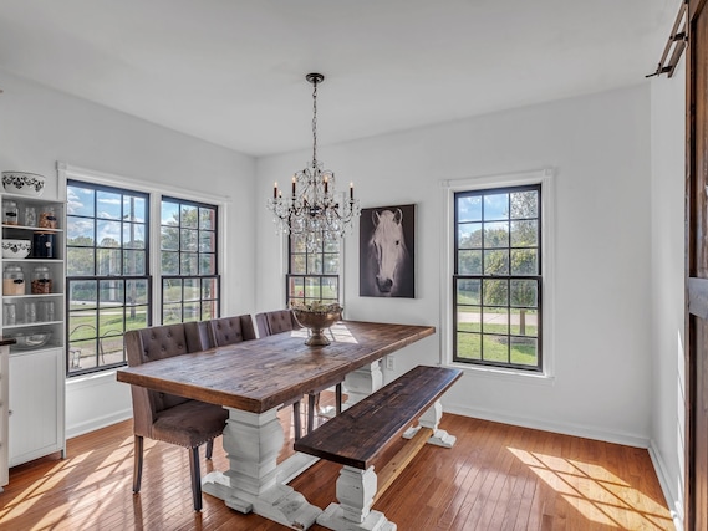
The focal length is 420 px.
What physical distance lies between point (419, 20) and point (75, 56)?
230 centimetres

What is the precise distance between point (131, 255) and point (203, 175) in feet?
4.01

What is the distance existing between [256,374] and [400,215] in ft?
8.35

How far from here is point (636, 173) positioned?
11.2 ft

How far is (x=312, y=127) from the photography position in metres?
4.27

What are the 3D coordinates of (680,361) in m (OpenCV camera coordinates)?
(1.84, 0.54, 2.43)

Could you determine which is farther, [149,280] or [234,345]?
[149,280]

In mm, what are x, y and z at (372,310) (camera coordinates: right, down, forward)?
(200, 487, 4570)

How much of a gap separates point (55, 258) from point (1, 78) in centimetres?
135

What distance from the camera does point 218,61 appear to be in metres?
2.87

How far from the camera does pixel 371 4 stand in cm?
229

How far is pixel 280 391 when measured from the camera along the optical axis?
2.04 meters

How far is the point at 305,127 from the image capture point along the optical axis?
14.0 feet

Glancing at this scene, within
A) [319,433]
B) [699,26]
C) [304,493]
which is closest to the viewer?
[699,26]

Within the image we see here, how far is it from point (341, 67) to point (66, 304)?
2.95 meters

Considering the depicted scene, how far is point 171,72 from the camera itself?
3035mm

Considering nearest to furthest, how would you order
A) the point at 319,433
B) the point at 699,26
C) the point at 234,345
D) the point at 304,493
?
1. the point at 699,26
2. the point at 319,433
3. the point at 304,493
4. the point at 234,345

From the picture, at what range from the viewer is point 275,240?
525 centimetres

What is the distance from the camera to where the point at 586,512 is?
2475 millimetres

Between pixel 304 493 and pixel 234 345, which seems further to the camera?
pixel 234 345

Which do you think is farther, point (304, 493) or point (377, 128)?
point (377, 128)

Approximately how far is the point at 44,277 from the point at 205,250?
1.83 metres

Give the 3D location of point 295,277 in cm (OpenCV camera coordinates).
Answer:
(-73, 15, 518)
